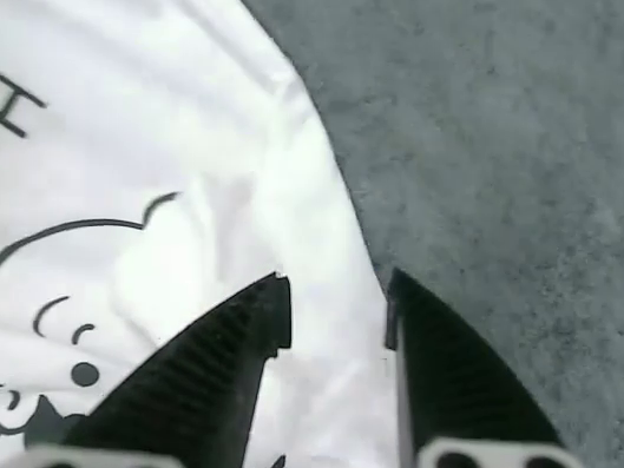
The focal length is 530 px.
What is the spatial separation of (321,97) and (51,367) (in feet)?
0.472

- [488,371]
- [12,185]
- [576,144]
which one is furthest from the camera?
[576,144]

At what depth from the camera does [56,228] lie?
0.642ft

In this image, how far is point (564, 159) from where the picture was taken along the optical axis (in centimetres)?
23.5

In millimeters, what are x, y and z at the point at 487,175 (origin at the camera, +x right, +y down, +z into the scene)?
(76, -25, 229)

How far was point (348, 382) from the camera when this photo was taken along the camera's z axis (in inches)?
9.32

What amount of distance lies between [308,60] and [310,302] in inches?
3.82

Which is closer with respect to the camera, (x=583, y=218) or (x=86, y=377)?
(x=86, y=377)

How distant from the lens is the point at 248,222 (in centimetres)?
21.0

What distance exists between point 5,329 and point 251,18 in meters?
0.144

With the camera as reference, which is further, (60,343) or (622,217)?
(622,217)

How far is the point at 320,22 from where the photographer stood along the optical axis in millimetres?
200

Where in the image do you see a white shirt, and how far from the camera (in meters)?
(152,143), 0.197 meters

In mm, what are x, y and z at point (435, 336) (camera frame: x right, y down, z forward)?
(26, 21, 112)

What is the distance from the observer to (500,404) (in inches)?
3.56

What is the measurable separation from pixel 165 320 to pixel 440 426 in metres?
0.144

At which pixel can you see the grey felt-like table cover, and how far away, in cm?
[519,110], 22.5 cm

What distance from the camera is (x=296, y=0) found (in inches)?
7.71

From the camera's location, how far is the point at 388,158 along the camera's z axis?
0.218 metres
